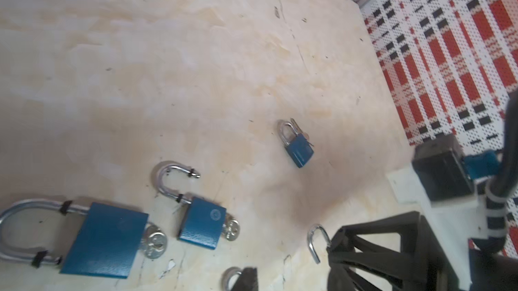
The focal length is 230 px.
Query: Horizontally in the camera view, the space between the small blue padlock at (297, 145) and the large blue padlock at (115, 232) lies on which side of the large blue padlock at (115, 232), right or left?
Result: right
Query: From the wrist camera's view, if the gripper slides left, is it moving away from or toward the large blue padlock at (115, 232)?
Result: toward
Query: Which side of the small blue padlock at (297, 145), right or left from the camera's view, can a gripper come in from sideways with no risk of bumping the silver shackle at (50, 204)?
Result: right
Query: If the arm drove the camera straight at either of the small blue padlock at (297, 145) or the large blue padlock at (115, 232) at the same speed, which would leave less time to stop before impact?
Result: the large blue padlock
